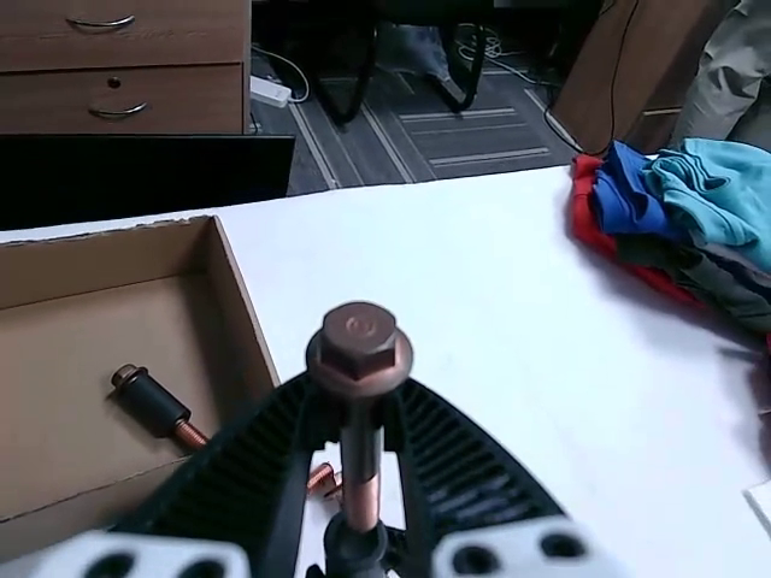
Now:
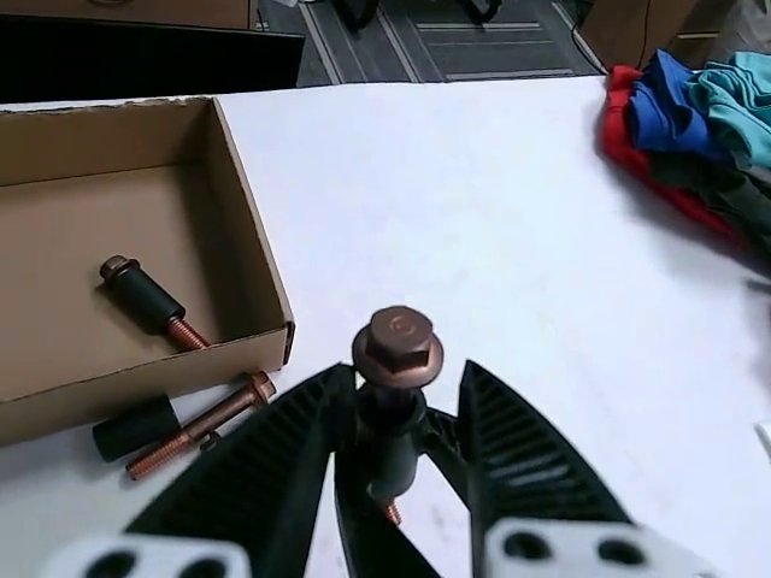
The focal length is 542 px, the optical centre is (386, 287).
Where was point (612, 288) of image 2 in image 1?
[593, 364]
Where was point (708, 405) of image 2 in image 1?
[696, 473]
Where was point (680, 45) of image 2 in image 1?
[646, 120]
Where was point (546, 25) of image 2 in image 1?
[520, 110]
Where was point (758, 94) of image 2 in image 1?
[707, 178]
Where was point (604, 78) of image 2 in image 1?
[569, 168]
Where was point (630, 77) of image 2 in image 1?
[592, 166]
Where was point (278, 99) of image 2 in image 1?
[273, 208]
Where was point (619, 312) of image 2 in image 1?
[602, 387]
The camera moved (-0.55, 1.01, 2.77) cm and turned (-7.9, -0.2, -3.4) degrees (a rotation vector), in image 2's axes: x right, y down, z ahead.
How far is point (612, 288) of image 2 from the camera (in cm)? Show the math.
Match in image 1: (593, 364)
Lens distortion: small
Without the rotation = (593, 364) rotated by (7.9, 0.2, 3.4) degrees = (590, 301)
Disparity in x = 590 - 612 = -22 px
Pixels from centre = 590 - 386 = 204 px
Depth = (focal length · move right - pixels from centre · move ahead) / disparity = (542 · (-0.55) - 204 · 2.77) / (-22) = (-298.1 - 565.08) / (-22) = -863.18 / (-22) = 39.2 cm
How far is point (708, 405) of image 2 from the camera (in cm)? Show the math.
Match in image 1: (696, 473)
Lens distortion: small
Without the rotation = (696, 473) rotated by (7.9, 0.2, 3.4) degrees = (678, 410)
Disparity in x = 678 - 708 = -30 px
Pixels from centre = 678 - 386 = 292 px
Depth = (focal length · move right - pixels from centre · move ahead) / disparity = (542 · (-0.55) - 292 · 2.77) / (-30) = (-298.1 - 808.84) / (-30) = -1106.94 / (-30) = 36.9 cm
